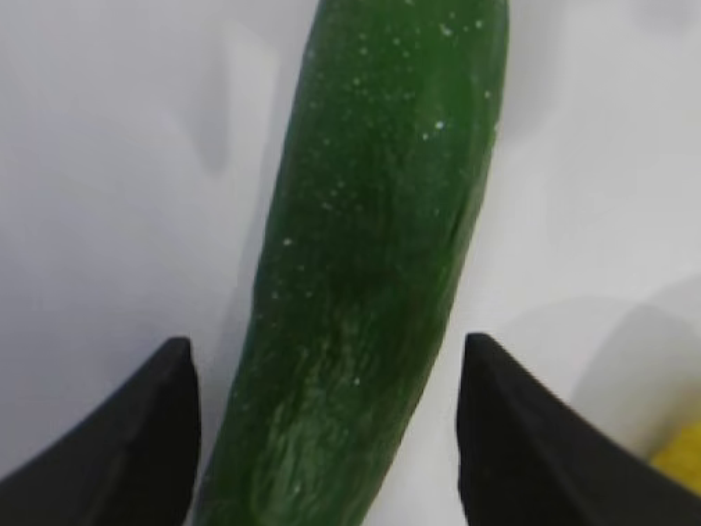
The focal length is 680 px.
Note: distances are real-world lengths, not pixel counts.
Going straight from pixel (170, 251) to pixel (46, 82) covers 2.2 in.
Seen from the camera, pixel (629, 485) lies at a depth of 3.0 in.
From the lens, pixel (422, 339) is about 5.7 in away.
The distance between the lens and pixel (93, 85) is 7.0 in.
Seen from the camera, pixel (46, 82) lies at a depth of 7.1 in.
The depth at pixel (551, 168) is 6.5 in.
